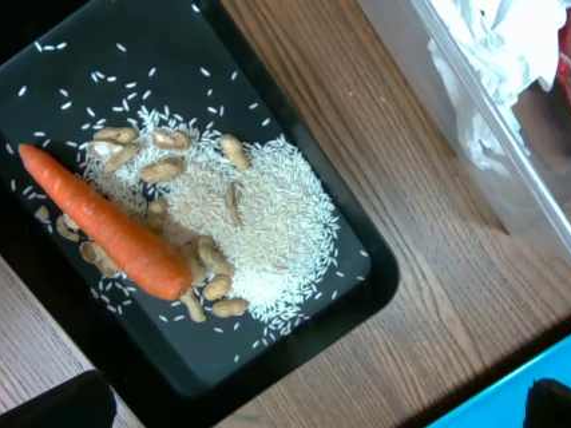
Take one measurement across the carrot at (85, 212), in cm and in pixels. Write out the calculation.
Physical span ≈ 12.6 cm
Opposite edges: (24, 165), (184, 289)
Apparent span = sqrt((184 - 24)^2 + (289 - 165)^2) = 202 px
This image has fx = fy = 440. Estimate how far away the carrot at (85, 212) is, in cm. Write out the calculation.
Depth = focal length * physical span / apparent span = 440 * 12.6 / 202 = 27.4 cm
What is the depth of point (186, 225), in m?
0.286
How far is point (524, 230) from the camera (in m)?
0.309
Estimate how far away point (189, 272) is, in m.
0.272
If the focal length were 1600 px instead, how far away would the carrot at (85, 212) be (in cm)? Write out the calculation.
Depth = focal length * physical span / apparent span = 1600 * 12.6 / 202 = 99.8 cm
